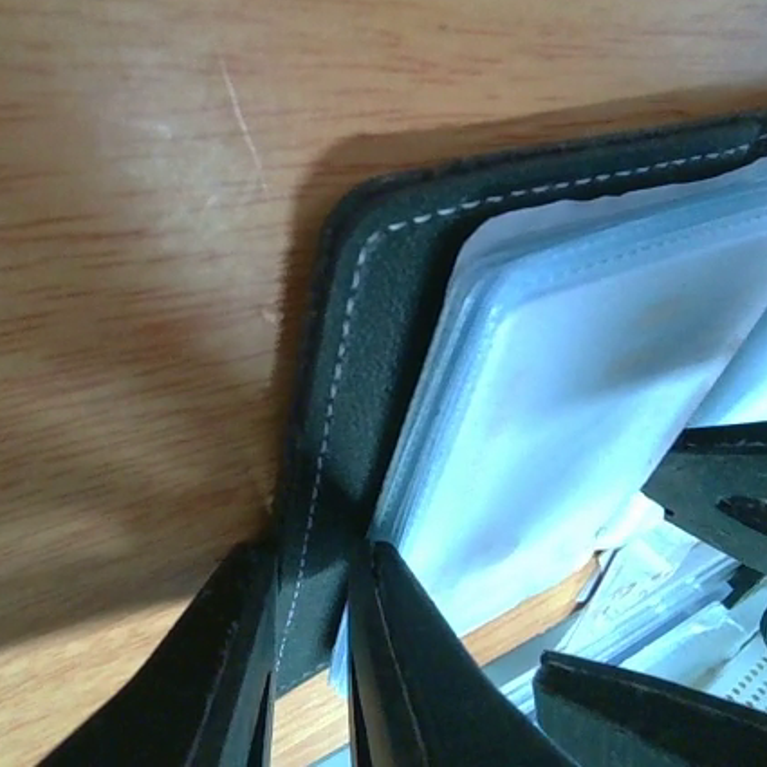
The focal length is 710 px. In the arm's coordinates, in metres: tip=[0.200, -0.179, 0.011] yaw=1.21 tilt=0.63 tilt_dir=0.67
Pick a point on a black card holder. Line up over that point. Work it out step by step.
Black card holder: at (394, 235)
Spot straight below the gripper: (308, 574)
Offset right in the picture: about 0.010 m
Offset up in the picture: about 0.052 m
Picture right, in the arm's axes = (cos(yaw), sin(yaw)) = (cos(1.21), sin(1.21)) = (0.353, 0.936)
Picture up, in the arm's axes = (-sin(yaw), cos(yaw)) = (-0.936, 0.353)
Move = offset right * picture right + offset up * picture up = 0.010 * (0.353, 0.936) + 0.052 * (-0.936, 0.353) = (-0.045, 0.028) m
New position = tip + move = (0.200, -0.179) + (-0.045, 0.028) = (0.155, -0.151) m
Length of the move = sqrt((-0.045)^2 + 0.028^2) = 0.053 m
Already lined up (within 0.02 m)? 0.053 >= 0.02, so no
